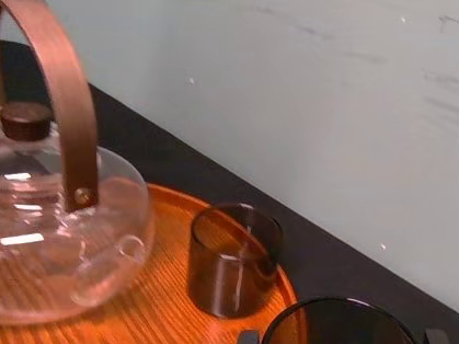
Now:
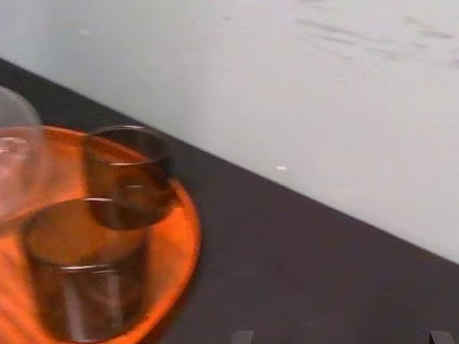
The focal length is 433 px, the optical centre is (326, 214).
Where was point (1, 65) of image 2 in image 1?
[108, 102]
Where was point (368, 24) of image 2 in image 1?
out of view
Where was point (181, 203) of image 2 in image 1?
[282, 288]
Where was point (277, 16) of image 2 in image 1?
[403, 92]
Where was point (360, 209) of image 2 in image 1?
out of view
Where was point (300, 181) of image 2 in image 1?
[402, 263]
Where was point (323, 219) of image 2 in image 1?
[429, 315]
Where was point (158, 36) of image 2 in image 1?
[267, 94]
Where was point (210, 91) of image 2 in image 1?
[315, 156]
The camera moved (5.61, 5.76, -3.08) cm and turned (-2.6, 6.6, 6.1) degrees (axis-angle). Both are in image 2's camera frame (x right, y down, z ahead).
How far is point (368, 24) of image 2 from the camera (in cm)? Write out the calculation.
Same point in image 1: out of view, so can't triangulate
Depth by eye ≈ 36.1 cm
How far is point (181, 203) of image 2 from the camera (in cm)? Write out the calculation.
Same point in image 1: (282, 288)
Lens distortion: small
Without the rotation = (282, 288) rotated by (2.6, -6.6, -6.1) degrees = (239, 276)
Disparity in y = 276 - 203 = 73 px
Pixels from centre = 276 - 214 = 62 px
Depth = (focal length × move down - pixels from centre × move ahead) / disparity = (433 × 5.76 - 62 × (-3.08)) / 73 = (2494.08 - (-190.96)) / 73 = 2685.04 / 73 = 36.8 cm
